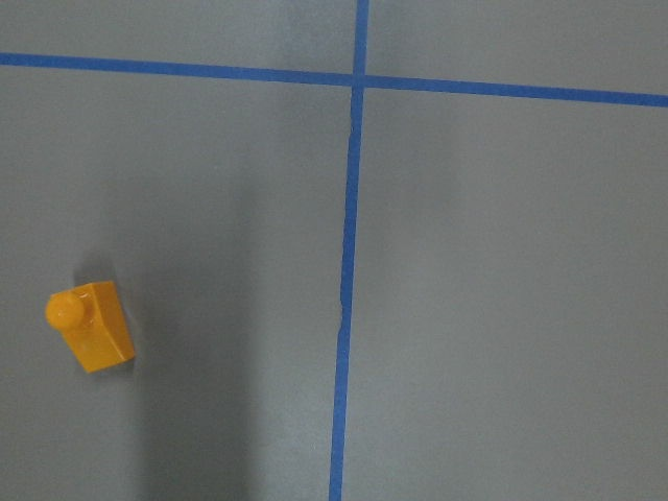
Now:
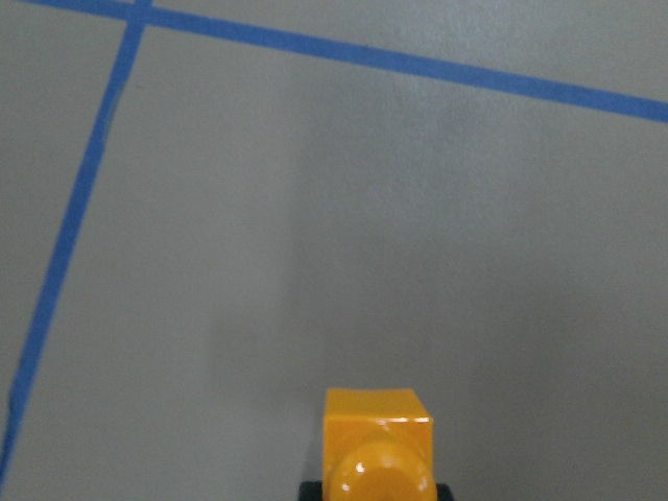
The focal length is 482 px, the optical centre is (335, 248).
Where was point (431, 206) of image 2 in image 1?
[58, 143]
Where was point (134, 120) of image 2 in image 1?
out of view
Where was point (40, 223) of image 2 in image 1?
out of view
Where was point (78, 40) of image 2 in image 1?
out of view
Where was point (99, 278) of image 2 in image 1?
out of view
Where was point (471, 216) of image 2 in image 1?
[81, 146]
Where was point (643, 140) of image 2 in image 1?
[173, 87]
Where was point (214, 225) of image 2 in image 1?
out of view
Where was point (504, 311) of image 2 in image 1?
[106, 196]
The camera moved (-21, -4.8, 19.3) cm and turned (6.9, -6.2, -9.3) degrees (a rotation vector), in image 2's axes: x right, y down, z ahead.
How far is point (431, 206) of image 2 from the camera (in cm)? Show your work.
In image 1: (58, 143)
Lens distortion: small
Corrected for the turn = (58, 143) rotated by (-6.9, 6.2, 9.3) degrees = (143, 170)
Parallax in x = 143 - 431 = -288 px
Pixels from centre = 143 - 335 = -192 px
Depth = (focal length * move right - pixels from centre * move ahead) / parallax = (482 * (-21) - (-192) * 19.3) / (-288) = (-10122 - (-3705.6)) / (-288) = -6416.4 / (-288) = 22.3 cm
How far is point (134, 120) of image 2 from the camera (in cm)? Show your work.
In image 1: out of view, so can't triangulate
Depth by eye: about 23.8 cm
